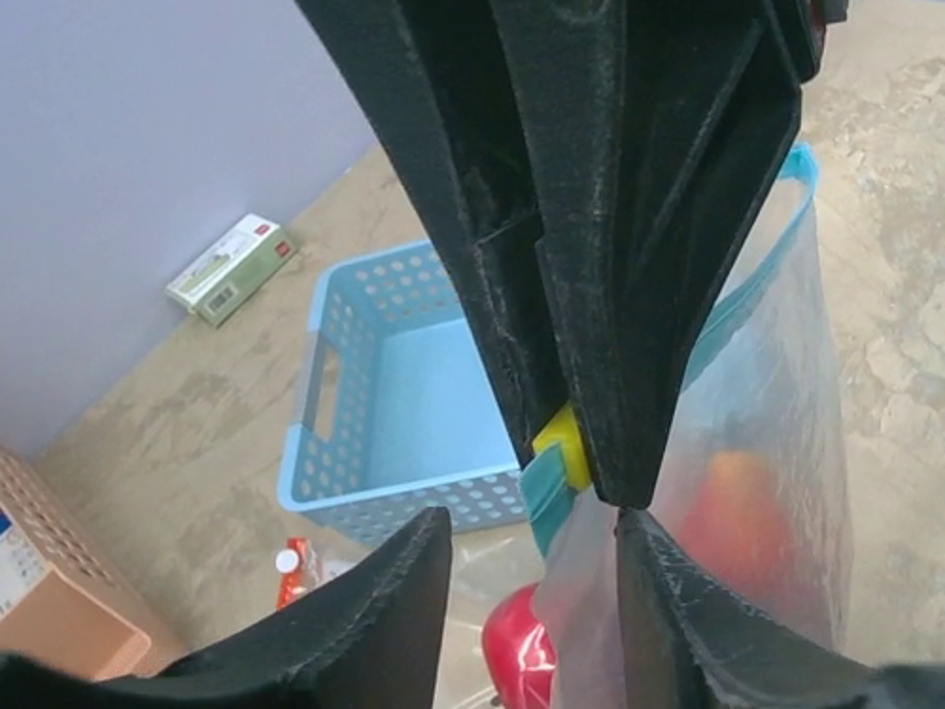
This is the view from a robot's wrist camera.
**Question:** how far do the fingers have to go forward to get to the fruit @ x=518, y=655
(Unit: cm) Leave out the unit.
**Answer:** 7

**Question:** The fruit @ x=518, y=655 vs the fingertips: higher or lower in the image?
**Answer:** lower

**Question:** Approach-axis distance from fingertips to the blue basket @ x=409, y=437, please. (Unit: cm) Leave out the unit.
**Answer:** 27

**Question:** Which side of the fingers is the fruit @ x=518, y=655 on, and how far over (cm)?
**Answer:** left by 2

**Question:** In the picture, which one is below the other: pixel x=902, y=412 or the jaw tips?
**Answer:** the jaw tips

